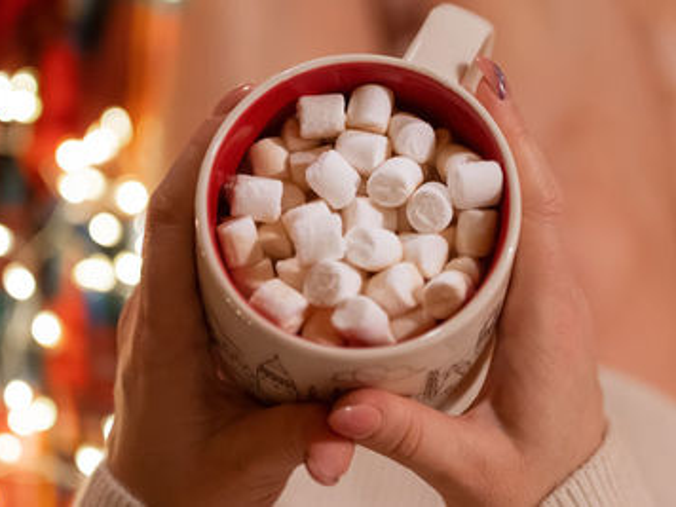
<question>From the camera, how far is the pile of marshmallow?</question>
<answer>0.40 m.</answer>
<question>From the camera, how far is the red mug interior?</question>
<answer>0.42 m.</answer>
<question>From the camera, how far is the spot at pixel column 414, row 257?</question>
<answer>0.39 m.</answer>
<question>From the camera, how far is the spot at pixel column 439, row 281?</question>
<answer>0.38 m.</answer>
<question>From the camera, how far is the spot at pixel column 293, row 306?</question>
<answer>0.38 m.</answer>
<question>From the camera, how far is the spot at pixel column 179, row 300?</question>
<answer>0.43 m.</answer>
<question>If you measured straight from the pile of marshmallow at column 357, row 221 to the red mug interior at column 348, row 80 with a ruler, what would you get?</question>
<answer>0.05 m.</answer>
